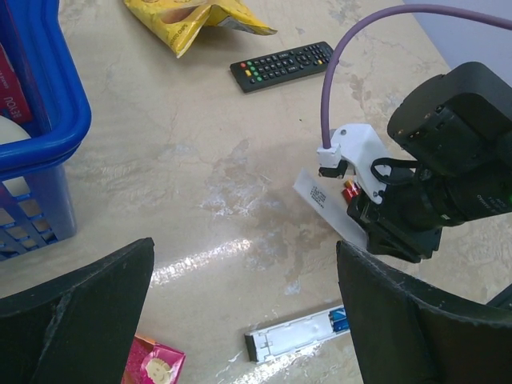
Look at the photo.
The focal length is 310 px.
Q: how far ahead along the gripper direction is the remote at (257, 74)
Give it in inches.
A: 13.7
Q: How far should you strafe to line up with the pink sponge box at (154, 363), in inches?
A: left: 3.1
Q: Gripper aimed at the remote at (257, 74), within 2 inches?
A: nope
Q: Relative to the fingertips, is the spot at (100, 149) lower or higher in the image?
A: higher
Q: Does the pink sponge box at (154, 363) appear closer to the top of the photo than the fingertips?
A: nope
